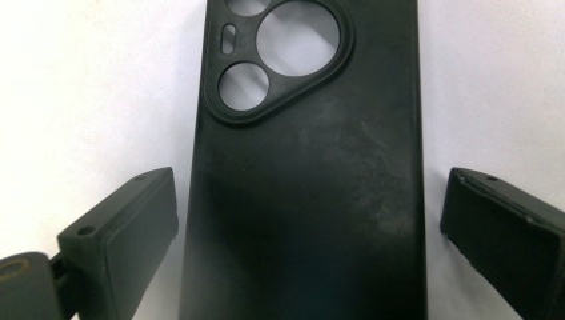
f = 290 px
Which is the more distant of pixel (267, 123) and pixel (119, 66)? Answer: pixel (119, 66)
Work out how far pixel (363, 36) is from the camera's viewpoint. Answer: about 4 inches
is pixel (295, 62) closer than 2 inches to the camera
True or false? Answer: false
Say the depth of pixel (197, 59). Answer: about 5 inches
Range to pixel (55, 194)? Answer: about 5 inches
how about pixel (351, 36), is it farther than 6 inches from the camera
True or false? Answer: false
